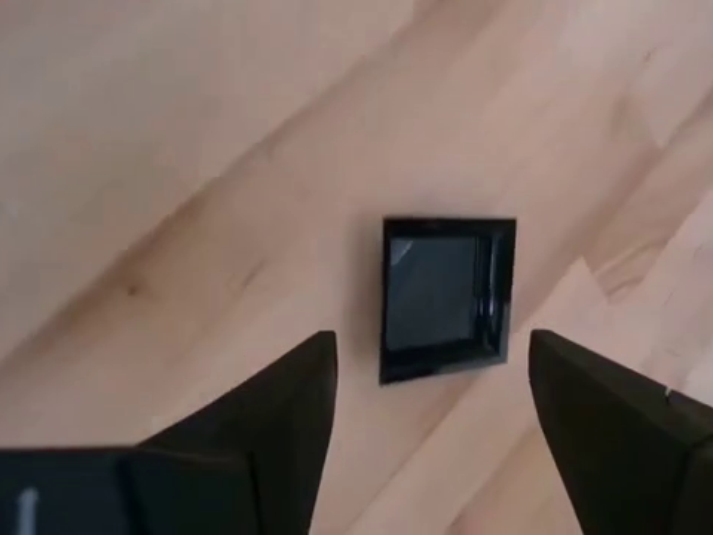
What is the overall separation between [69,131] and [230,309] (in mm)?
70

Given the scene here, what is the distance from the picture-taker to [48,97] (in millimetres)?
138

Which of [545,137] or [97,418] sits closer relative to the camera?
[97,418]

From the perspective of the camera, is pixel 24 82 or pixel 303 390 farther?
pixel 24 82

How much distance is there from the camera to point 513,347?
0.732 feet

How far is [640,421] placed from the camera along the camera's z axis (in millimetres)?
63

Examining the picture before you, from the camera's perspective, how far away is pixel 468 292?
20.1cm

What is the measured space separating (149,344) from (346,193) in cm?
8.3

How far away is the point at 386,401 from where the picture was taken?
0.646ft

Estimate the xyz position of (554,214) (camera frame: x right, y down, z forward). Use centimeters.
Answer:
(9.6, -2.5, 22.5)

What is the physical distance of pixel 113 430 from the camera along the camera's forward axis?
0.155 m

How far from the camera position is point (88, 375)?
0.150m

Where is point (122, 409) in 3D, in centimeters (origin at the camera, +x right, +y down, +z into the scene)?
(-7.3, 4.5, 15.6)

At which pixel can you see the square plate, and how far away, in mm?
(444, 297), 195 mm

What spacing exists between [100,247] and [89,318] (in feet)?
0.071

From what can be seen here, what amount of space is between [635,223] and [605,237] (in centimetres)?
2.5

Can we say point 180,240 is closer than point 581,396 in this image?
No

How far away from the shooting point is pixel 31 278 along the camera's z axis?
14.1 cm
